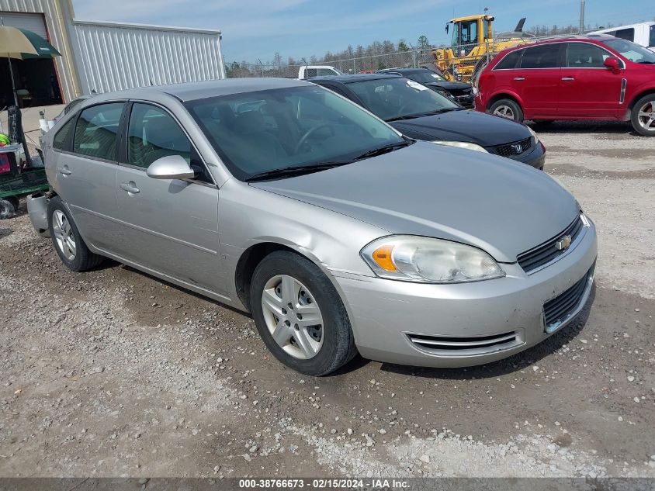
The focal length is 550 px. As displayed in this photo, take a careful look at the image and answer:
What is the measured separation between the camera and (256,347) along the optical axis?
3.56m

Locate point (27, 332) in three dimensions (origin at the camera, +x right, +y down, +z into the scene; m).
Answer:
(-2.23, 0.65, 4.10)

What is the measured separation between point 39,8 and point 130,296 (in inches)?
708

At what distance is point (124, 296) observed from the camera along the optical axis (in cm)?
459

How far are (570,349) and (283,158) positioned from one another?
6.78ft

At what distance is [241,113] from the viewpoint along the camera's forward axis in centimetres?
372

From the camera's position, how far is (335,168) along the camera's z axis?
11.3 ft

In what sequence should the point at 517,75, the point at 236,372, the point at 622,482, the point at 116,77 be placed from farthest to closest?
1. the point at 116,77
2. the point at 517,75
3. the point at 236,372
4. the point at 622,482

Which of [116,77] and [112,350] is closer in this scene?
[112,350]

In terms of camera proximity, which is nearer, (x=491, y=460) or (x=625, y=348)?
(x=491, y=460)

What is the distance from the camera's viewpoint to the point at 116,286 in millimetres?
4814

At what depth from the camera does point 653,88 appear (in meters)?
9.45

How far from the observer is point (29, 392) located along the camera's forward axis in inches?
130

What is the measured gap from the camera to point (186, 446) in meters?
2.70

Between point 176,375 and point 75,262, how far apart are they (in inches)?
91.9

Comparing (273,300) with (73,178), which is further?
(73,178)

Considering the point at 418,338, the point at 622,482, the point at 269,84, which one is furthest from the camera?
the point at 269,84

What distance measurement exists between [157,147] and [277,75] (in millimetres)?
25719

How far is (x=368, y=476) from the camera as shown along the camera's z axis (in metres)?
2.41

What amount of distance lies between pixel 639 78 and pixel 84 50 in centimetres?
1763

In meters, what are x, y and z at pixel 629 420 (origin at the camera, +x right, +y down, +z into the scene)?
(1.42, 0.82, 2.59)

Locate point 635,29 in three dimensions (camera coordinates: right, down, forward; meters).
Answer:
(10.27, -7.23, 18.40)

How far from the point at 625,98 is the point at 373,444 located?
9456 mm
